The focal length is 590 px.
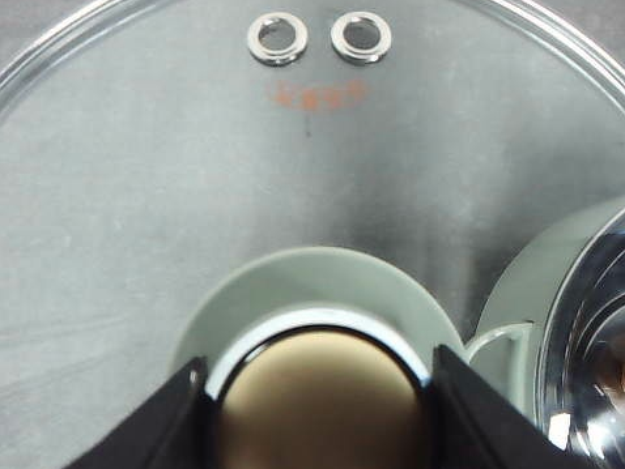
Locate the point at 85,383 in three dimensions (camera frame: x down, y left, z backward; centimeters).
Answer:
(10.4, 15.7, -42.1)

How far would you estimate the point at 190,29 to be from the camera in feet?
1.540

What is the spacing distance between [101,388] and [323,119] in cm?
25.1

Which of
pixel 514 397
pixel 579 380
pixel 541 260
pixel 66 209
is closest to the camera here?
pixel 514 397

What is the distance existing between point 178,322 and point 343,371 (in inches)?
13.26

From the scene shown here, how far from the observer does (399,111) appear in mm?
452

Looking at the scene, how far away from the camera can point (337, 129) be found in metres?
0.451

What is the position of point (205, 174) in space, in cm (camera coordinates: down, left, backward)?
(-4.5, 8.0, -44.8)

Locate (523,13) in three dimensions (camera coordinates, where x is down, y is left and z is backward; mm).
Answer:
(-64, -62, -171)

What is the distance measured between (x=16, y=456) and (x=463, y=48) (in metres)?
0.436

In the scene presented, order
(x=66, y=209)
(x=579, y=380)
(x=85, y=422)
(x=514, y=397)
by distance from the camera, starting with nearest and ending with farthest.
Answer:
(x=514, y=397), (x=579, y=380), (x=85, y=422), (x=66, y=209)

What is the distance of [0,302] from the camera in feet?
1.421

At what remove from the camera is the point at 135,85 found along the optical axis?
463 mm

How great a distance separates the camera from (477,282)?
16.77 inches

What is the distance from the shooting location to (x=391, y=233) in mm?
435

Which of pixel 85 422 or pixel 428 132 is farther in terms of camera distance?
pixel 428 132

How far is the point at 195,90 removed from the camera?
460 mm

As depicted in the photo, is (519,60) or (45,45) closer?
(45,45)

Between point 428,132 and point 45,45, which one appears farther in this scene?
point 428,132

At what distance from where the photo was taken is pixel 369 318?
0.113 meters

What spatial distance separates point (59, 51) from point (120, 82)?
31.5cm

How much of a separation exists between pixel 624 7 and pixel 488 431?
1.561 feet

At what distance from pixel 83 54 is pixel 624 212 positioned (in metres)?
0.271
